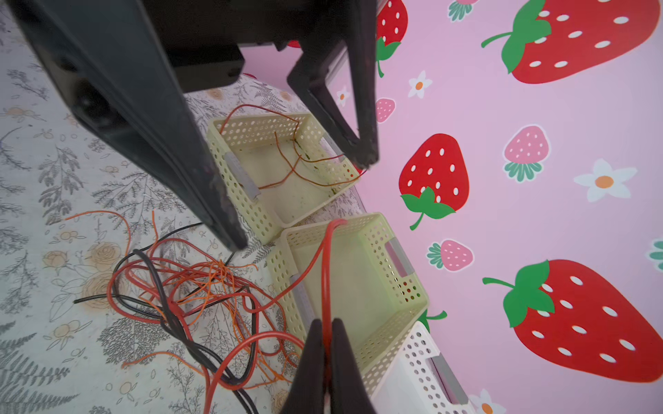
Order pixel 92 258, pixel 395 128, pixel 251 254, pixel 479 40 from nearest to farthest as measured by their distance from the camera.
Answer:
pixel 92 258 < pixel 251 254 < pixel 479 40 < pixel 395 128

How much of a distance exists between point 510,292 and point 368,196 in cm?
38.3

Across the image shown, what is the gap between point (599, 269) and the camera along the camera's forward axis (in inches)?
14.53

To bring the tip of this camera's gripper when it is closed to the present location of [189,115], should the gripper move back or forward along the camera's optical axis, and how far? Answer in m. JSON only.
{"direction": "back", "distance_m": 0.035}

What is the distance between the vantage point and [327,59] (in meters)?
0.13

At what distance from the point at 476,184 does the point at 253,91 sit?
1.937ft

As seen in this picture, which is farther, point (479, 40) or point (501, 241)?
point (479, 40)

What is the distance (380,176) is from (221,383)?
1.806ft

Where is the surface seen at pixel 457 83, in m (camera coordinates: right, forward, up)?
(0.293, 0.526, 0.249)

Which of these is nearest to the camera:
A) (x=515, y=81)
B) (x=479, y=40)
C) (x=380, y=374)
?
(x=380, y=374)

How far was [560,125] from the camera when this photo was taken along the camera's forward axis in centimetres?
40.5

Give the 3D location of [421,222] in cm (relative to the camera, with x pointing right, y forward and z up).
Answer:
(23.2, 57.9, -5.0)

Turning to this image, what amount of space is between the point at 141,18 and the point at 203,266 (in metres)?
0.34

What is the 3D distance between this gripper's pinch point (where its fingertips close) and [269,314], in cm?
29.8

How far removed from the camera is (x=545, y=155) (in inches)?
16.47

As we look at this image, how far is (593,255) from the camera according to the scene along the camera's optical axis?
1.229 ft

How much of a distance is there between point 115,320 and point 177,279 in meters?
0.07

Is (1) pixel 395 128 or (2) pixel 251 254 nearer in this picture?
(2) pixel 251 254

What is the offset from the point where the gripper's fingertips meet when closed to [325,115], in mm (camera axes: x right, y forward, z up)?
(0, 45, 98)

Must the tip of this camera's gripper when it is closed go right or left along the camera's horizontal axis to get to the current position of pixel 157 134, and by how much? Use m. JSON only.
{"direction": "left", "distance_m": 0.040}

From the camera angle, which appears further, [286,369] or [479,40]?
[479,40]

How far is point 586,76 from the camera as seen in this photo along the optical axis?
1.258ft

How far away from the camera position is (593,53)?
378mm

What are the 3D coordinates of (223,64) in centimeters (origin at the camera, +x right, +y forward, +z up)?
(-4.9, 10.8, 6.0)

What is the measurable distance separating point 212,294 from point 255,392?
130 mm

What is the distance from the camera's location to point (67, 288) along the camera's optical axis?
0.25 meters

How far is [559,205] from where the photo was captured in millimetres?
404
